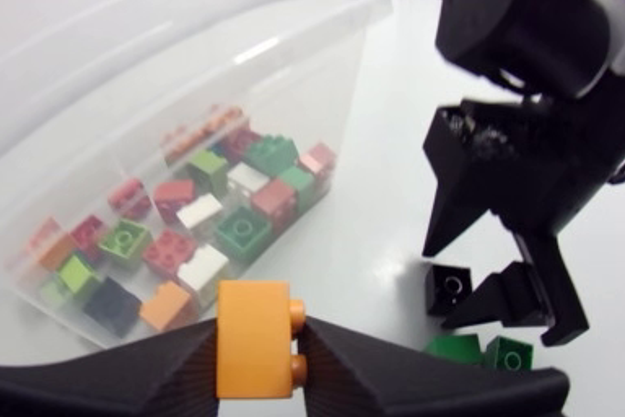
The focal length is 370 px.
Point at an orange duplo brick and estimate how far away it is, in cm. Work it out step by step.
Location: (257, 339)
Edge pixels: (261, 280), (261, 398)
Apparent size = 398 - 280 = 118 px
True size: about 3.2 cm
Depth = focal length * true size / apparent size = 370 * 3.2 / 118 = 10.0 cm
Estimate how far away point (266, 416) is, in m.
0.209
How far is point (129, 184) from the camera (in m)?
0.129
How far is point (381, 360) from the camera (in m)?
0.060
